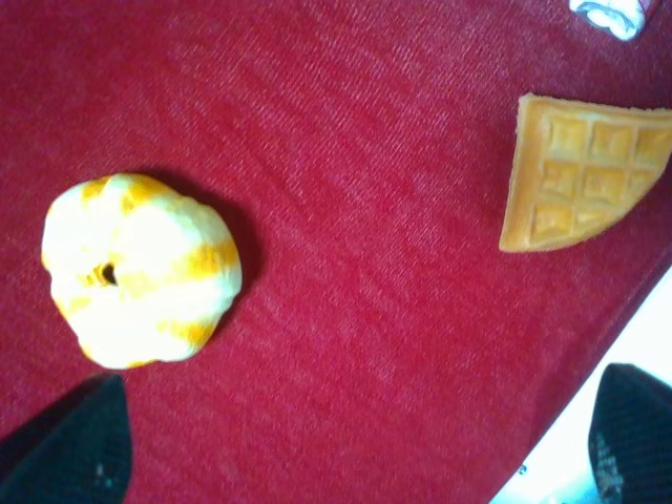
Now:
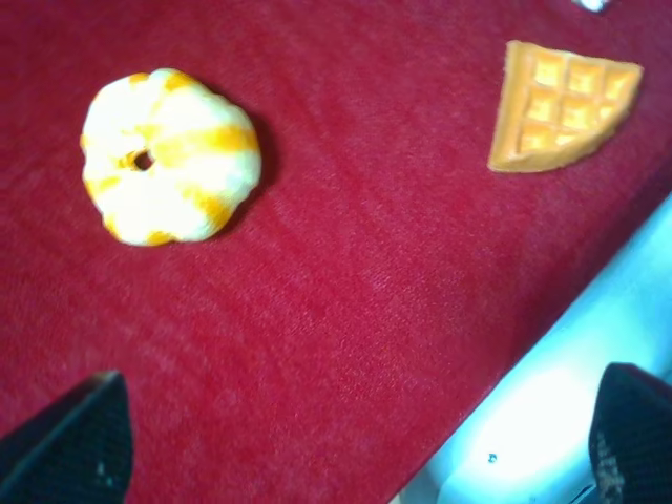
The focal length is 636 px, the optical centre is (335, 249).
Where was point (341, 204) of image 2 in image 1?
[337, 293]
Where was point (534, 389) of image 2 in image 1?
[558, 468]
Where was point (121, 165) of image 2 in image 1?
[89, 281]
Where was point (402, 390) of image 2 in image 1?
[418, 481]
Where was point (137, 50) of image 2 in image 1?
[87, 141]
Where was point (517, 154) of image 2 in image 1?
[531, 243]
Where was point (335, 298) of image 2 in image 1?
[339, 394]
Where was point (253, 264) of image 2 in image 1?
[248, 366]
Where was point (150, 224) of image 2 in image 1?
[129, 353]
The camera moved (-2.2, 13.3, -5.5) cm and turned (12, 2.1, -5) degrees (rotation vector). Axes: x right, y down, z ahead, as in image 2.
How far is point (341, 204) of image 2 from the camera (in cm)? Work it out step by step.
Same point in image 1: (337, 293)
Lens distortion: small
Without the rotation = (337, 293) rotated by (-12, -2.1, 5) degrees = (303, 430)
Parallax in y = 430 - 204 = 226 px
Pixels from centre = 430 - 249 = 181 px
Depth = (focal length * move down - pixels from centre * move ahead) / parallax = (636 * 13.3 - 181 * (-5.5)) / 226 = (8458.8 - (-995.5)) / 226 = 9454.3 / 226 = 41.8 cm
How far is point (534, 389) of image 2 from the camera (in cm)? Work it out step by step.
Same point in image 1: (558, 468)
Lens distortion: small
Without the rotation = (558, 468) rotated by (-12, -2.1, 5) degrees = (526, 647)
Parallax in y = 647 - 389 = 258 px
Pixels from centre = 647 - 249 = 398 px
Depth = (focal length * move down - pixels from centre * move ahead) / parallax = (636 * 13.3 - 398 * (-5.5)) / 258 = (8458.8 - (-2189)) / 258 = 10647.8 / 258 = 41.3 cm
